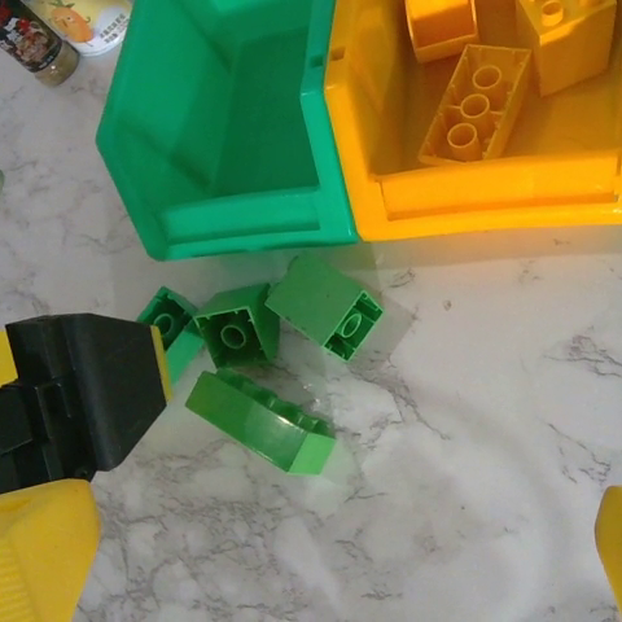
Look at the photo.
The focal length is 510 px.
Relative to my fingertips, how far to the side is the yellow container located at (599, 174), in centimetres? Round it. Maybe 9 centimetres to the right.
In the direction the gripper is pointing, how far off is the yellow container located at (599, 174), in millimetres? About 123 millimetres, forward only.
